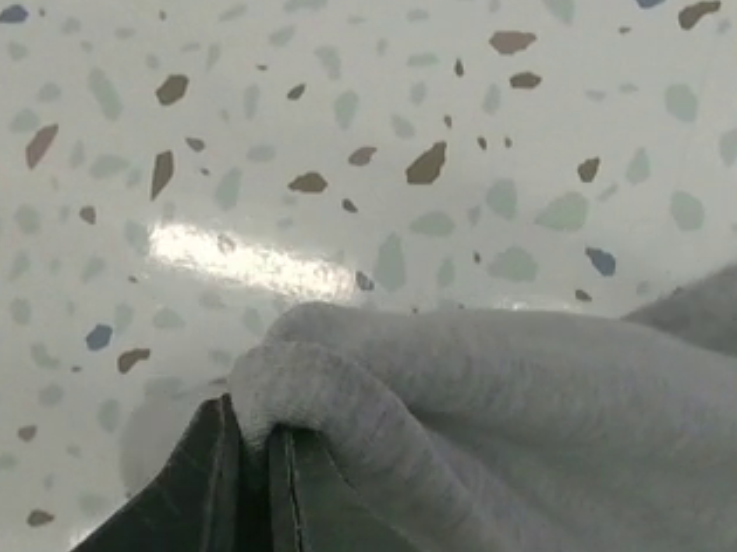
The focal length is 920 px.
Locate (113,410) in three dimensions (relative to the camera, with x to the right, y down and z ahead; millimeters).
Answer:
(-130, 69, 457)

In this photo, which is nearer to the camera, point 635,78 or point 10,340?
point 635,78

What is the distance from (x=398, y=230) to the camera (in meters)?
0.45

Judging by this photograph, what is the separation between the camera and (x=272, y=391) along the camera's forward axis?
12.9cm

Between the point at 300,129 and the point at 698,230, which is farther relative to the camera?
the point at 300,129

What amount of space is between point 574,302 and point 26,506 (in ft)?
0.95

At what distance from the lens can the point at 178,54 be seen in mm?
479

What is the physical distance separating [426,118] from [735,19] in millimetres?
143

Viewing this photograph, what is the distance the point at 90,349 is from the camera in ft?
1.52

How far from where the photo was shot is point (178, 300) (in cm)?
46.0

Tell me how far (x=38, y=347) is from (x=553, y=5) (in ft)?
1.01

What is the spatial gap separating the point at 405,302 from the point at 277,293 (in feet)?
0.21

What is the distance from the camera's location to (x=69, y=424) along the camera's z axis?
0.46 metres

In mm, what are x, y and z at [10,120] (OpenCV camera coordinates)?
(-197, -86, 490)

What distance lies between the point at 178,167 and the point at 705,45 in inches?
10.05

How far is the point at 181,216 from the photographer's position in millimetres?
466

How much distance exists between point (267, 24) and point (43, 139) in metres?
0.14

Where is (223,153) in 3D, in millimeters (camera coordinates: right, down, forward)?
(-75, -62, 467)

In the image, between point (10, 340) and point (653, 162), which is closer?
point (653, 162)

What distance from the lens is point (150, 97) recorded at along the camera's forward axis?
0.48 meters

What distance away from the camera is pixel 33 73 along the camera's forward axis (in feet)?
1.61
